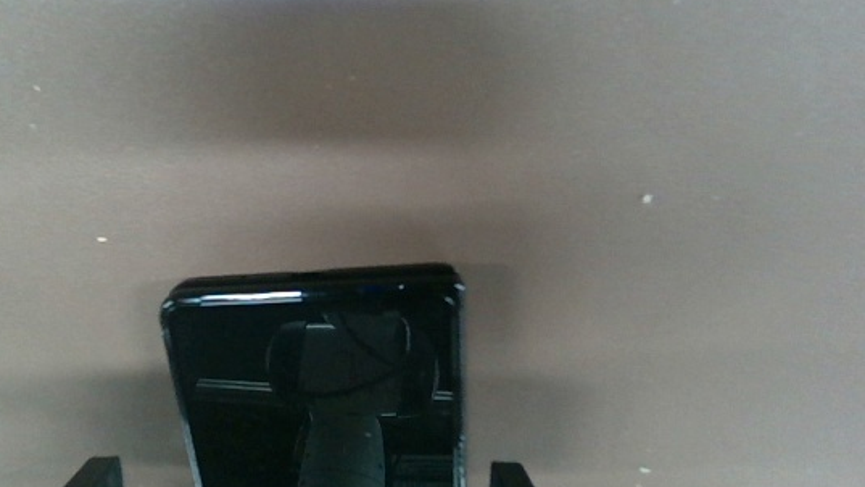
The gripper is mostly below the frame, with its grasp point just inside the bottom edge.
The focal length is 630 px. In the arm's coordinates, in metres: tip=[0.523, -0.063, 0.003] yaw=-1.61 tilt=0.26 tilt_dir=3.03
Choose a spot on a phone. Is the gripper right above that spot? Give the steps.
Phone: at (322, 434)
Spot straight below the gripper: (312, 476)
Offset right in the image ≈ 0.003 m
Offset up in the image ≈ 0.015 m
Image right, in the arm's axes = (cos(yaw), sin(yaw)) = (cos(-1.61), sin(-1.61)) = (-0.039, -0.999)
Image up, in the arm's axes = (-sin(yaw), cos(yaw)) = (0.999, -0.039)
Move = offset right × image right + offset up × image up = 0.003 × (-0.039, -0.999) + 0.015 × (0.999, -0.039) = (0.015, -0.004) m
Goal = tip + move = (0.523, -0.063) + (0.015, -0.004) = (0.538, -0.067) m
Distance to move = √(0.015² + (-0.004)²) = 0.016 m
Lined up (within 0.02 m)? 0.016 < 0.02, so yes
